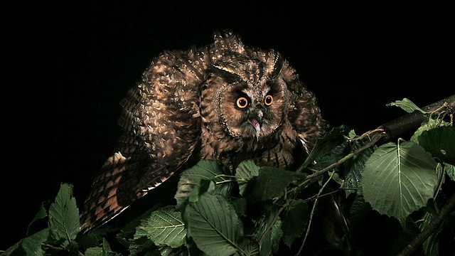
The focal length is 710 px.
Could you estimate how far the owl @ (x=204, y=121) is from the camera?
About 79.9 cm
